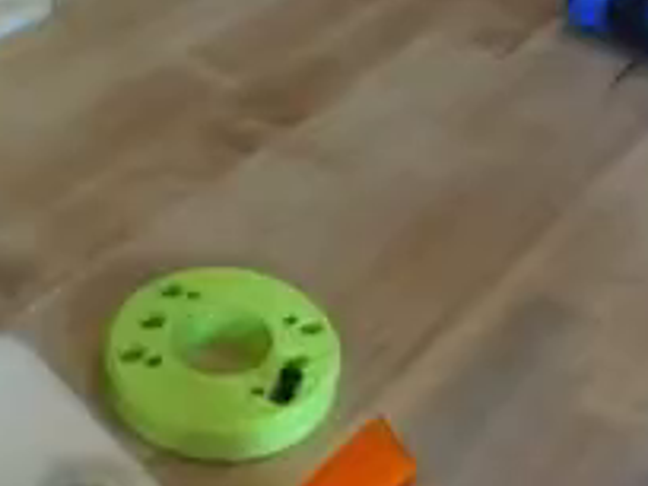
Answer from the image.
Estimate how far from the lens the green disc located at x=223, y=360 is.
a: 44.0 cm
b: 30.9 cm
c: 15.2 cm
d: 21.7 cm
a
Estimate how far from the lens point x=84, y=179 is.
a: 109.3 cm
b: 53.4 cm
b
Estimate how far from the lens point x=46, y=135 is.
a: 118.9 cm
b: 55.9 cm
b
